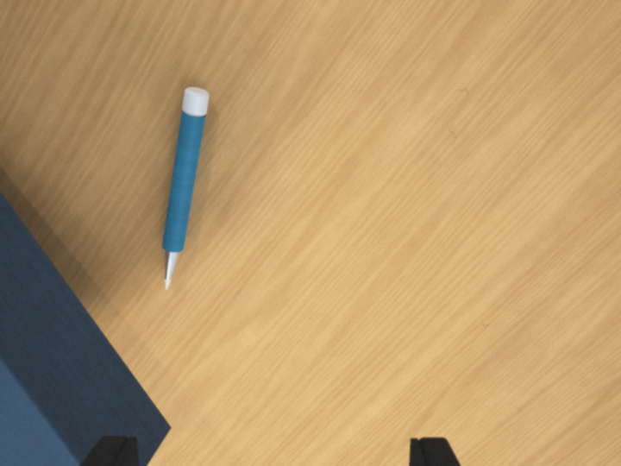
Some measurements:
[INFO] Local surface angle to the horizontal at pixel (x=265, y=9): 0°
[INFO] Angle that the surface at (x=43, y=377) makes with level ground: 90°
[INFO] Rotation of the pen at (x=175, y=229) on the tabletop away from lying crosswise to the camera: 76°
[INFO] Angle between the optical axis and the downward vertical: 29°
